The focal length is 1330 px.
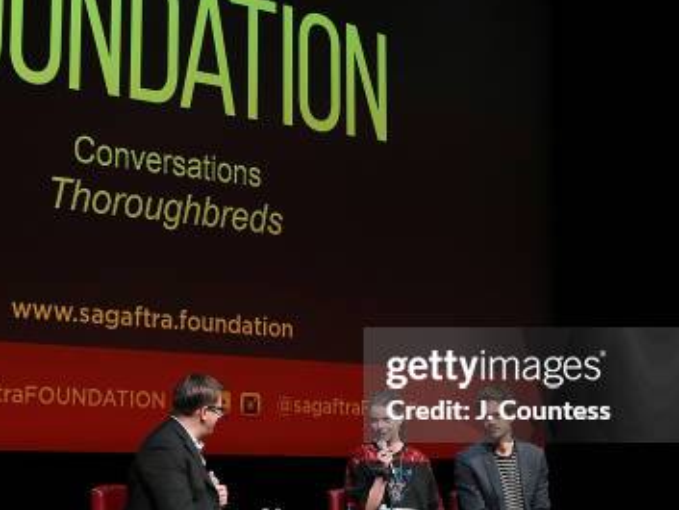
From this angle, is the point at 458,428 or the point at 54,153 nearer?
the point at 54,153

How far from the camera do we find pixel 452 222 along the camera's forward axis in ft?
21.9

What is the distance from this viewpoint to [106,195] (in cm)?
554

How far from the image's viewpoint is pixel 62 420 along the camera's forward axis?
5308mm

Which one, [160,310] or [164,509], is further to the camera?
[160,310]

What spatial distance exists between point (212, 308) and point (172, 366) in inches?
12.8

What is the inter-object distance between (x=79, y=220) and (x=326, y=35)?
1.60m

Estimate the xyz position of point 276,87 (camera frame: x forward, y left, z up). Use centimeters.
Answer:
(611, 29, 77)

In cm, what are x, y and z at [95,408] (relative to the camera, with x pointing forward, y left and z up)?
(540, 100, -63)

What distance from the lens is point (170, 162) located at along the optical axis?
18.8 ft

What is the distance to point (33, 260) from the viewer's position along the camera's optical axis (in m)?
5.31

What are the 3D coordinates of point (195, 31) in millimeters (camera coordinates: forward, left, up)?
(5830, 634, 982)

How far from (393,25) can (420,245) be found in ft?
3.58

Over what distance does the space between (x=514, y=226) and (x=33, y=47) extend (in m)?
2.74

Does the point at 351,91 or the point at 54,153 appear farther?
the point at 351,91

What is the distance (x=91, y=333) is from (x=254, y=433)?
36.2 inches

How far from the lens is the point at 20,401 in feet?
17.0

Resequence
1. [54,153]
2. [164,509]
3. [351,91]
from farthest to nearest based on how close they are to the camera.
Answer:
[351,91]
[54,153]
[164,509]

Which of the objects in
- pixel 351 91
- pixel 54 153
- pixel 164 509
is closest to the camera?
pixel 164 509

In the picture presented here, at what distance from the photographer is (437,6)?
6.79m

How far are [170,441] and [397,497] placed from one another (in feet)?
4.72

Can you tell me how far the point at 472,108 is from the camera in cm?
682

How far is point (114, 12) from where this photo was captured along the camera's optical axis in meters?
5.59
